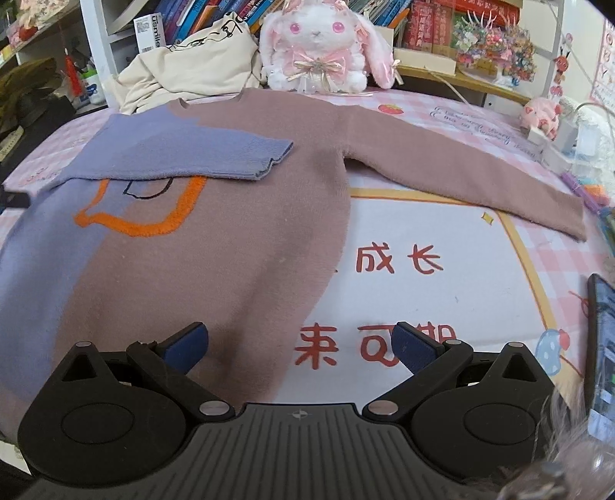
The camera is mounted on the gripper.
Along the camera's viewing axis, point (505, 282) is 6.7 in out.
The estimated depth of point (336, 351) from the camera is 5.9 in.
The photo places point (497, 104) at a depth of 23.5 in.
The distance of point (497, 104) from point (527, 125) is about 15.4 in.
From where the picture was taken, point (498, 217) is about 8.4 in away.
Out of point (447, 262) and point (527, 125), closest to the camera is point (447, 262).
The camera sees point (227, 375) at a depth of 5.3 in.
